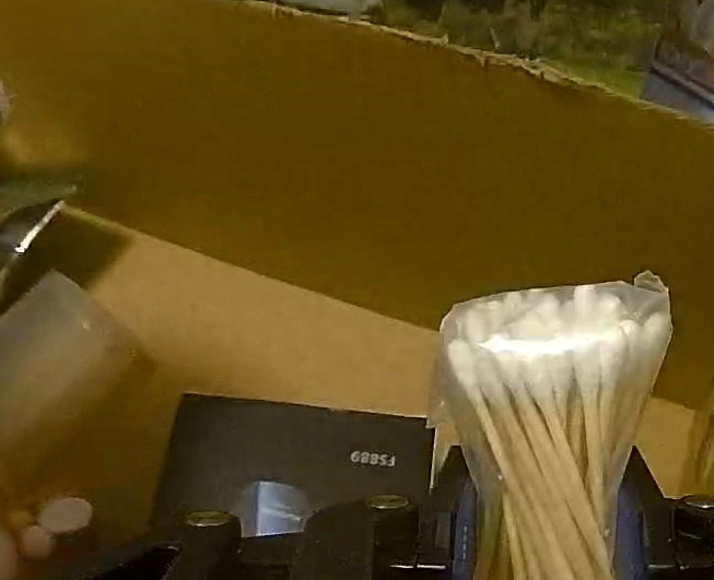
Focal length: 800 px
(1) Is it the black carton @ (294,461) or the frosted plastic cup @ (32,379) that's farther from the camera? Answer in a sentence.
Solution: That's the frosted plastic cup.
(2) Out of the spot at (418,181) and the spot at (558,434), which is closer in? Answer in a sentence.
Solution: That would be the spot at (558,434).
(3) I'd like the distance from the camera to the box @ (349,172). Tell me briefly.
Solution: Close to 25.2 centimeters.
(4) Depth-wise, the spot at (59,269) or the spot at (622,425): which comes first? Tell me briefly.
Solution: Closer: the spot at (622,425)
(5) Does the spot at (315,346) lie farther from the camera than the spot at (355,471)?
Solution: Yes.
(6) From where this photo was taken, how far away is the spot at (318,130)? Answer in a sentence.
Solution: Its depth is about 24.4 centimeters.
(7) How far is the frosted plastic cup @ (32,379) to the black carton @ (294,461)? Answer in a sentence.
Solution: My estimate is 11.1 centimeters.
